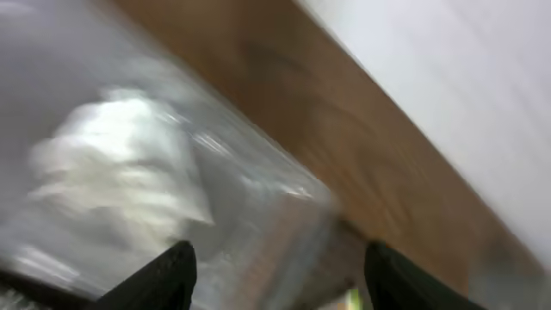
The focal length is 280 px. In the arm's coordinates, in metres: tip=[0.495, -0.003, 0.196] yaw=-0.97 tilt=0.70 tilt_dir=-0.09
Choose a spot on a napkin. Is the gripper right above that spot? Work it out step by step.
Napkin: at (120, 176)
Going straight down, the gripper lands at: (179, 200)
Gap right in the image ≈ -0.051 m
Gap up in the image ≈ 0.024 m
Image right, in the arm's axes = (cos(yaw), sin(yaw)) = (cos(-0.97), sin(-0.97)) = (0.565, -0.825)
Image up, in the arm's axes = (-sin(yaw), cos(yaw)) = (0.825, 0.565)
Move = gap right * image right + gap up * image up = -0.051 * (0.565, -0.825) + 0.024 * (0.825, 0.565) = (-0.009, 0.056) m
Goal = tip + move = (0.495, -0.003) + (-0.009, 0.056) = (0.486, 0.053) m
Distance to move = sqrt((-0.009)^2 + 0.056^2) = 0.057 m
Lined up (within 0.02 m)? 0.057 >= 0.02, so no
